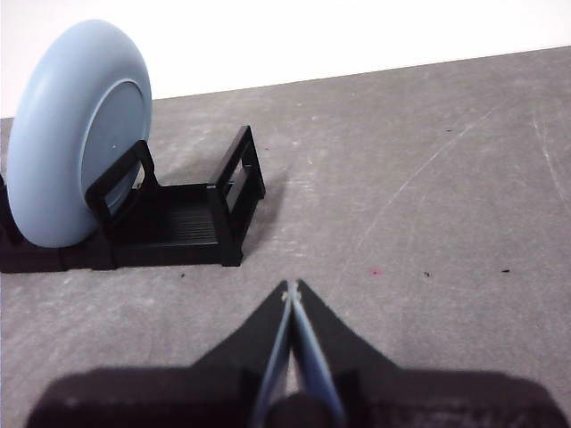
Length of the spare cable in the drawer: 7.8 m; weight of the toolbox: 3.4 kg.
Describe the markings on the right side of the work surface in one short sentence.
There are faint, pale scratch lines on the surface.
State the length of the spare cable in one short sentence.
The spare cable is 7.8 m long.
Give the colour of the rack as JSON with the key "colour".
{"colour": "black"}
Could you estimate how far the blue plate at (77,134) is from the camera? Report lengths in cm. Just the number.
28.5
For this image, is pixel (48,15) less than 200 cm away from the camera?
yes
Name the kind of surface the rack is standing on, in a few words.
A flat grey tabletop
